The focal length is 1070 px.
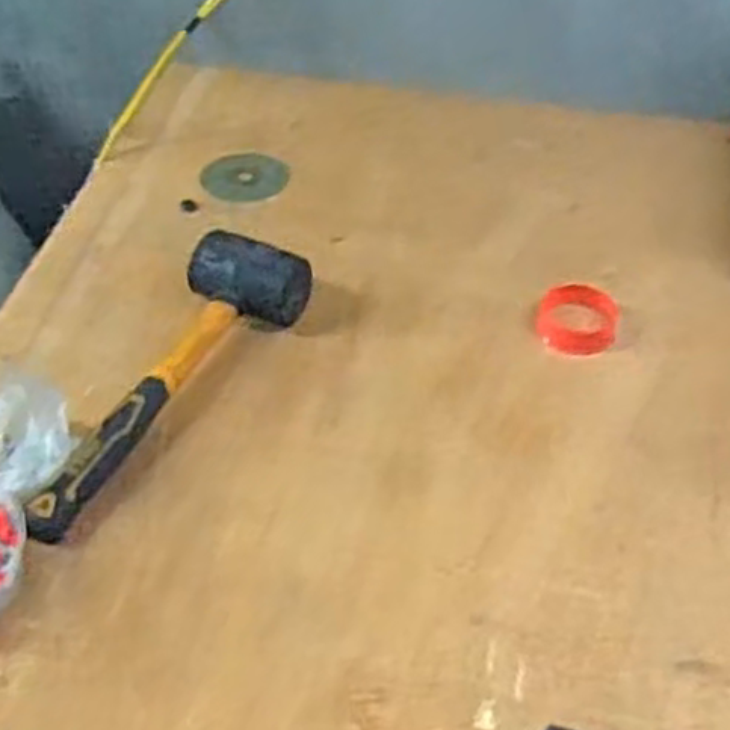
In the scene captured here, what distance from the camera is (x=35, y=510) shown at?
73.4 centimetres

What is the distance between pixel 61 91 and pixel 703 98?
2.459 ft

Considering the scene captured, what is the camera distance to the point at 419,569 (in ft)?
2.416

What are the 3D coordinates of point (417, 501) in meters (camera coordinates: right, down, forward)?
(0.038, 0.098, 0.780)

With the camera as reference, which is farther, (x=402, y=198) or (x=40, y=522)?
(x=402, y=198)

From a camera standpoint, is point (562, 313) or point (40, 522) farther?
point (562, 313)

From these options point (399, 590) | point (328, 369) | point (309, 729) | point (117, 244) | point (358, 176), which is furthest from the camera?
point (358, 176)

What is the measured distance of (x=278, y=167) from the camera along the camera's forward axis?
1.084 m

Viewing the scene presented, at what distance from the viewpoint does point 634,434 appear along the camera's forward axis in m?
0.830

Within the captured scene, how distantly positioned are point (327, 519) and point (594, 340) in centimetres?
28.4

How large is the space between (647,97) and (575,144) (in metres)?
0.102

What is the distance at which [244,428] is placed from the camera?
815mm

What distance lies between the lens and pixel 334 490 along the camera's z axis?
784 millimetres

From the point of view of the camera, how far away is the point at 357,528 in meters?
0.760

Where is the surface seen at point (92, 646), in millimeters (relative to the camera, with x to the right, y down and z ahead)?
(-173, 179, 689)

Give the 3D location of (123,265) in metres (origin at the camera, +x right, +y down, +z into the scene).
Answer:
(-0.216, -0.089, 0.957)

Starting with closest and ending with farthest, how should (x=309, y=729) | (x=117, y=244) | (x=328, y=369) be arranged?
1. (x=309, y=729)
2. (x=328, y=369)
3. (x=117, y=244)

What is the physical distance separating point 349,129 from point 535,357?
0.391m

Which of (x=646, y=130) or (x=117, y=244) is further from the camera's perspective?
(x=646, y=130)

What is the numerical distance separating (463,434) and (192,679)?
0.277 m

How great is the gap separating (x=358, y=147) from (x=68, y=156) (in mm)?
421

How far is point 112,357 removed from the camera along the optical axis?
2.863 ft

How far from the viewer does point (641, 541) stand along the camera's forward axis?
758 mm
